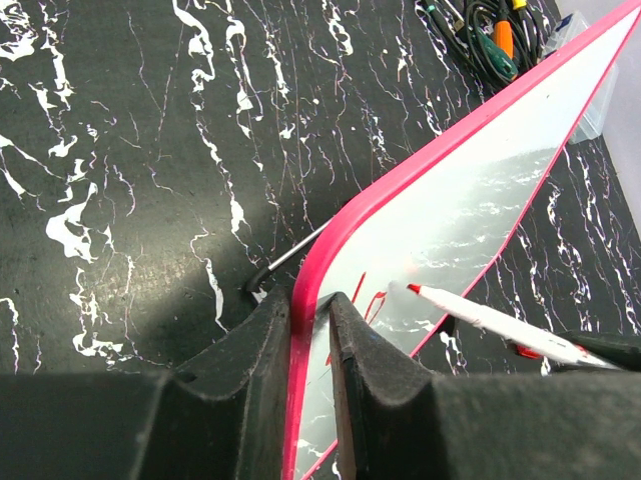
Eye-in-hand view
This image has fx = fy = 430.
Input: how far past point (106,284) is point (474,29), depth-wise
Output: Taking point (106,284) as the reference, point (474,29) is farther away by 28.3 centimetres.
Input: How far apart are point (306,95) and point (106,284) in real space, point to point?
Output: Point (306,95) and point (106,284) sit about 26.0 centimetres from each other.
Input: If you measured straight from point (142,229) to point (48,154) with a ruler, what would you get?
Output: Straight-line distance, point (142,229) to point (48,154): 8.1 centimetres.
Input: Which is nearer to us in this shot, point (306,95) or point (637,156)?
Output: In the depth comparison of point (306,95) and point (637,156), the closer one is point (306,95).
